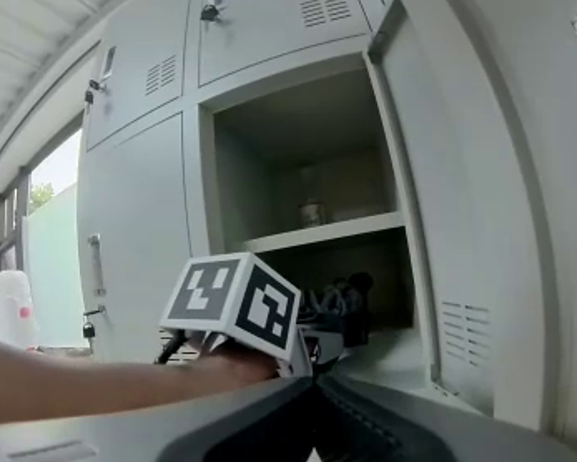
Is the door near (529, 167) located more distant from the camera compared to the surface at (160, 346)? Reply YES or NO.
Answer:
NO
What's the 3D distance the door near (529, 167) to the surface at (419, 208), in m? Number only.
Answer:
0.132
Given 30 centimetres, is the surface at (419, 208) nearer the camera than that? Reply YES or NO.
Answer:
YES
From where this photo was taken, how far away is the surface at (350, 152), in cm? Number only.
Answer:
62.6
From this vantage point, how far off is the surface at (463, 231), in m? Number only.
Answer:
0.182
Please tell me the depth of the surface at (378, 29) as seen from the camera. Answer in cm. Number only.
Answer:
22.8
